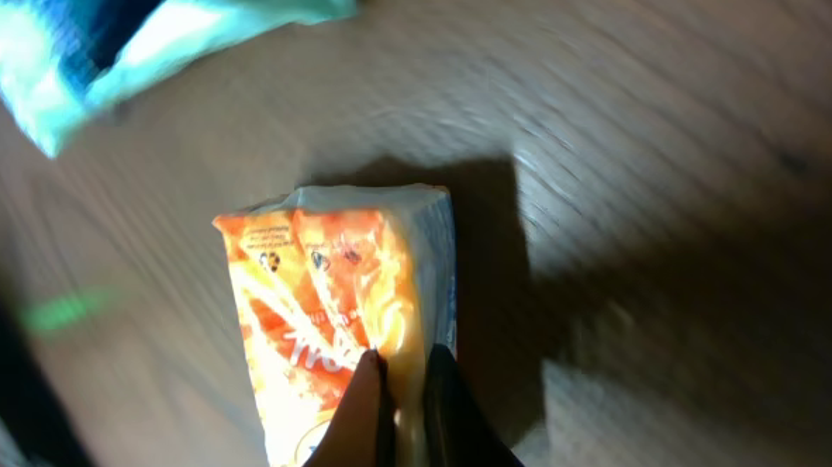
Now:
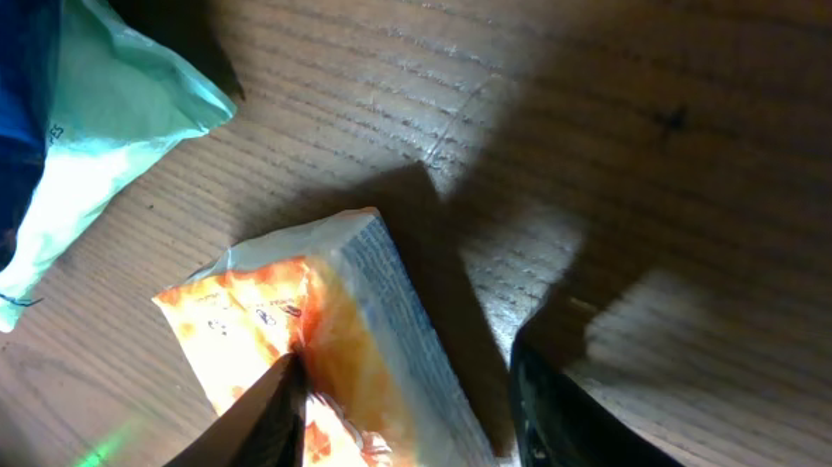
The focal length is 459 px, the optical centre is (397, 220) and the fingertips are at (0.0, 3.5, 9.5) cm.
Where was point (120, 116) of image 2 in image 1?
out of view
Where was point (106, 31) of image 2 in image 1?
out of view
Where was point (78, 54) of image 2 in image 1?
out of view
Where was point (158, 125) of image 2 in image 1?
out of view
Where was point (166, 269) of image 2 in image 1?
[219, 151]
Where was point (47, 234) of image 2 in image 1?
[127, 69]
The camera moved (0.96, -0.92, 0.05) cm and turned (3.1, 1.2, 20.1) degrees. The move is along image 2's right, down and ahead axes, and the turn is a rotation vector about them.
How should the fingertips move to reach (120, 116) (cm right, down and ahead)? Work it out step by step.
In image 1: out of view, so can't triangulate
Estimated depth ≈ 8.8 cm
Right of the camera = (x − centre x) × depth / focal length = (120 − 397) × 8.8 / 459 = -5.3 cm
Down from the camera = (y − centre y) × depth / focal length = (116 − 220) × 8.8 / 459 = -2.0 cm
Offset = (right, down, depth) − fingertips = (-5.3, -2.0, 8.8) − (0.0, 3.5, 9.5) = (-5.3, -5.5, -0.7) cm
Would the fingertips close on that exact spot? no
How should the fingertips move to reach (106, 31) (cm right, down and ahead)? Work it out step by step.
In image 1: out of view, so can't triangulate
Estimated depth ≈ 8.7 cm
Right of the camera = (x − centre x) × depth / focal length = (106 − 397) × 8.7 / 459 = -5.5 cm
Down from the camera = (y − centre y) × depth / focal length = (31 − 220) × 8.7 / 459 = -3.6 cm
Offset = (right, down, depth) − fingertips = (-5.5, -3.6, 8.7) − (0.0, 3.5, 9.5) = (-5.5, -7.1, -0.8) cm
Would the fingertips close on that exact spot? no
